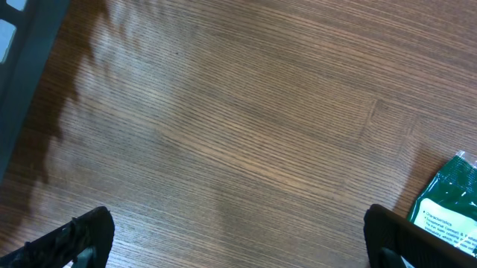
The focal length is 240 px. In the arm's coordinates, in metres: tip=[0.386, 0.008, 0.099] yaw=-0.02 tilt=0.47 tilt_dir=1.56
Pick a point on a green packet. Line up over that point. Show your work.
Green packet: pixel (443, 213)
Where the gripper would land: (238, 176)
Gap right in the picture ≈ 0.176 m
Gap up in the picture ≈ -0.031 m
Picture right, in the arm's axes = (cos(yaw), sin(yaw)) = (cos(-0.02), sin(-0.02)) = (1.000, -0.020)
Picture up, in the arm's axes = (-sin(yaw), cos(yaw)) = (0.020, 1.000)
Move = gap right × picture right + gap up × picture up = 0.176 × (1.000, -0.020) + (-0.031) × (0.020, 1.000) = (0.175, -0.035) m
Target = tip + move = (0.386, 0.008) + (0.175, -0.035) = (0.561, -0.027) m
Length of the move = √(0.175² + (-0.035)²) = 0.178 m
Lined up already (within 0.02 m)? 0.178 ≥ 0.02, so no
